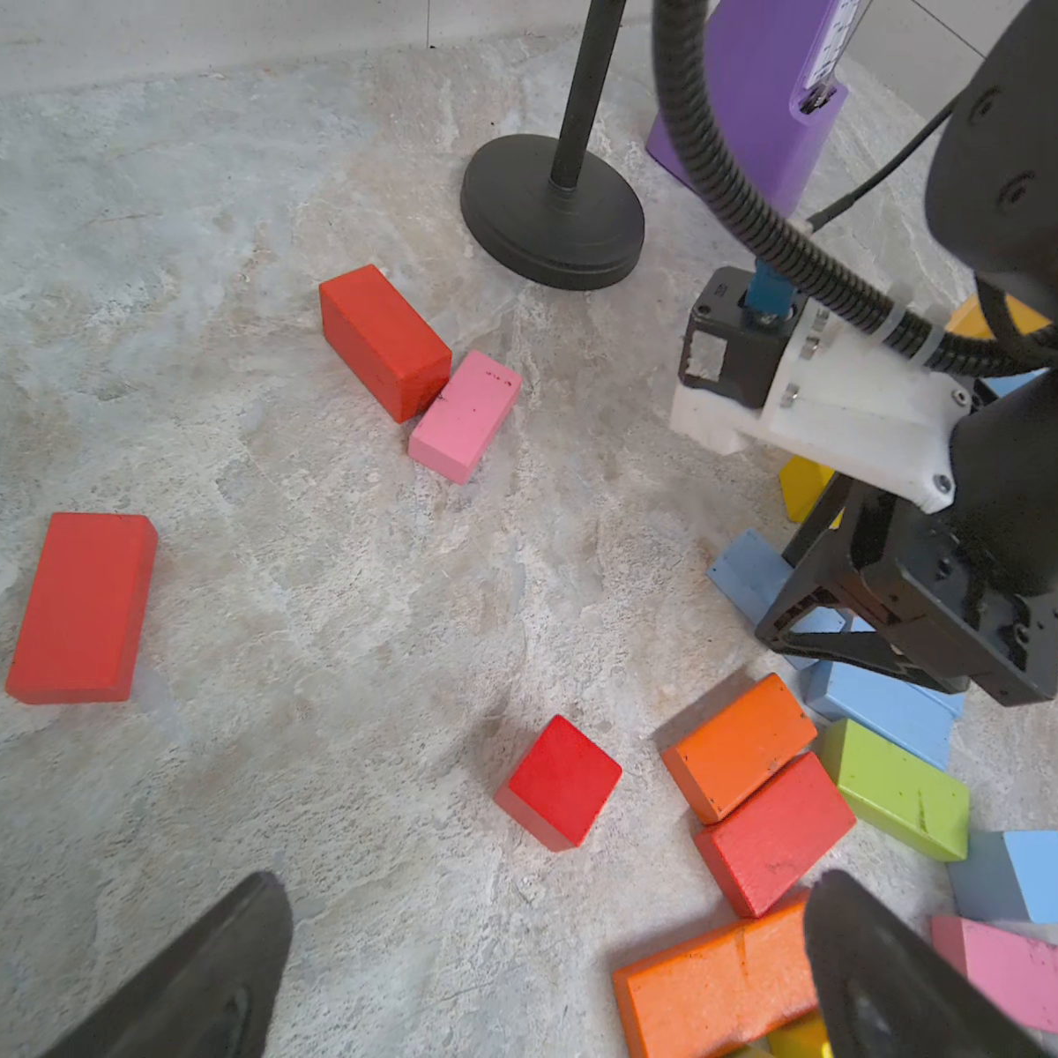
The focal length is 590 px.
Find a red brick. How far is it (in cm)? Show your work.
Pixel: (391, 346)
Endpoints: (350, 367), (415, 310)
Size in pixels = √((415 − 350)² + (367 − 310)²) = 86 px
Actual size ≈ 3.7 cm
Distance = focal length × actual size ÷ size in pixels = 590 × 3.7 ÷ 86 = 25.4 cm
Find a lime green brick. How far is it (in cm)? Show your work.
Pixel: (896, 787)
Endpoints: (876, 826), (915, 757)
Size in pixels = √((915 − 876)² + (826 − 757)²) = 79 px
Actual size ≈ 3.2 cm
Distance = focal length × actual size ÷ size in pixels = 590 × 3.2 ÷ 79 = 23.9 cm
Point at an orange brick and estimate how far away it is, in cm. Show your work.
Pixel: (755, 736)
Endpoints: (682, 793), (800, 706)
Size in pixels = √((800 − 682)² + (793 − 706)²) = 147 px
Actual size ≈ 5.9 cm
Distance = focal length × actual size ÷ size in pixels = 590 × 5.9 ÷ 147 = 23.7 cm
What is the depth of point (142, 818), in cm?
18.2
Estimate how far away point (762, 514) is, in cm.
29.5
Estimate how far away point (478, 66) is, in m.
0.404
